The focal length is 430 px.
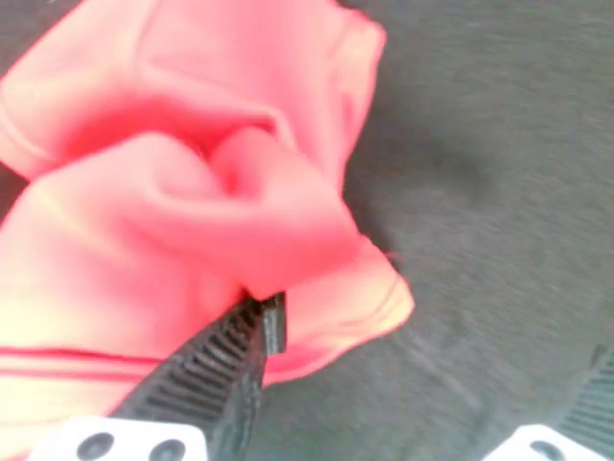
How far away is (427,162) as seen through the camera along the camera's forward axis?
16.2 cm

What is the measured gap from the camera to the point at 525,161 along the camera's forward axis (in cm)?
15.9

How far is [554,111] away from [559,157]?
0.055 feet

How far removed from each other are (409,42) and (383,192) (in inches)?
2.22

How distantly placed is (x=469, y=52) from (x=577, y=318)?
106 millimetres

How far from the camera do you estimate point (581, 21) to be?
0.159 metres

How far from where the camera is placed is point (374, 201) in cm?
16.3

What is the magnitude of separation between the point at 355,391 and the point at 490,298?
0.062 meters

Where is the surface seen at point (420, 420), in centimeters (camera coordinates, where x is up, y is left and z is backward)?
(-7.1, -3.8, -16.2)

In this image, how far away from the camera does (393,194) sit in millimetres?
163

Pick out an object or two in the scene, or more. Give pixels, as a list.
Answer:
- red shirt (144, 192)

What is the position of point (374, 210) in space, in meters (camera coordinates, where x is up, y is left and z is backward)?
(0.008, -0.021, -0.163)

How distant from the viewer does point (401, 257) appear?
163mm

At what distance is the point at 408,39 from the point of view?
16.2 cm

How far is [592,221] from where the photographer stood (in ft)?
0.524
